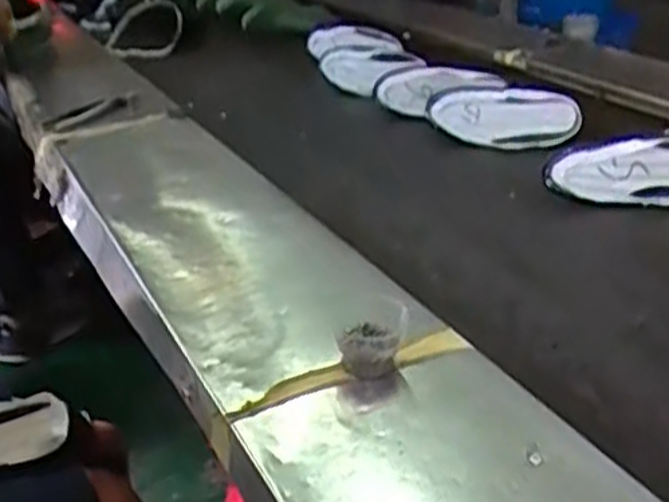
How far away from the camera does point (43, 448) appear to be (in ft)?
2.819

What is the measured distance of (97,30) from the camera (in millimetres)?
2537

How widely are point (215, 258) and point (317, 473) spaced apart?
0.380m

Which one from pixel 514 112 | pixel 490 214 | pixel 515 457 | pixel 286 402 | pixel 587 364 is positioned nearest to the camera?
pixel 515 457

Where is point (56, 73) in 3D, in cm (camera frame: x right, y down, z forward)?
(-67.5, -43.2, 206.2)

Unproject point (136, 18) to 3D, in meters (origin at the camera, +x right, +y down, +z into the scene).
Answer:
(-0.543, -0.637, 2.312)

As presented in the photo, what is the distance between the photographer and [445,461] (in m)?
0.614

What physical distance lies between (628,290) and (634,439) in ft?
0.874

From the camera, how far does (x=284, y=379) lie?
722mm

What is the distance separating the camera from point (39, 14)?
7.119 feet

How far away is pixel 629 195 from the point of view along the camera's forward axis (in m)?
1.087

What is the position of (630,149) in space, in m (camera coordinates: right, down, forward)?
(0.380, -0.130, 1.062)

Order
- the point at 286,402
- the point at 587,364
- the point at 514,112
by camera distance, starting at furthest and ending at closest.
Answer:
the point at 514,112
the point at 587,364
the point at 286,402

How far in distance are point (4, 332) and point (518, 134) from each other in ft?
4.521

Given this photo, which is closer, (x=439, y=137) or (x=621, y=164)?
(x=621, y=164)

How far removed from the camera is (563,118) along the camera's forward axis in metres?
1.273

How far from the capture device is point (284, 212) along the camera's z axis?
1057 mm

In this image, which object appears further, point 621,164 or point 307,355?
point 621,164

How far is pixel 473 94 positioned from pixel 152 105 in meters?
0.690

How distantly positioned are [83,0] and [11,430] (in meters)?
2.016

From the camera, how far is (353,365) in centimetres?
70.9

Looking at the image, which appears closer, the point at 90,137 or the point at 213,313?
the point at 213,313

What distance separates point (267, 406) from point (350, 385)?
0.241ft
